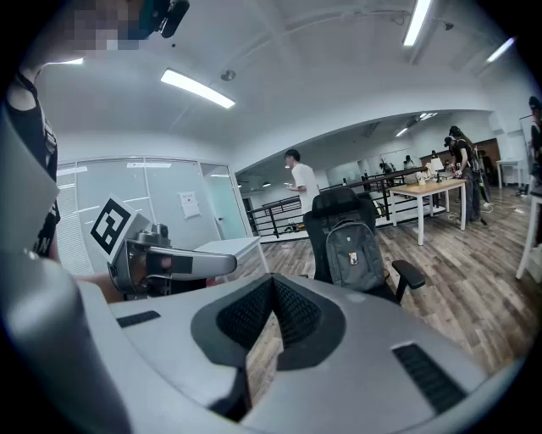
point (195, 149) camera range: 2442 millimetres
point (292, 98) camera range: 2353 millimetres
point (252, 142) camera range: 3076 millimetres
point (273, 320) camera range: 1067 millimetres
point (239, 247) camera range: 1180 millimetres
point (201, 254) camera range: 131 millimetres
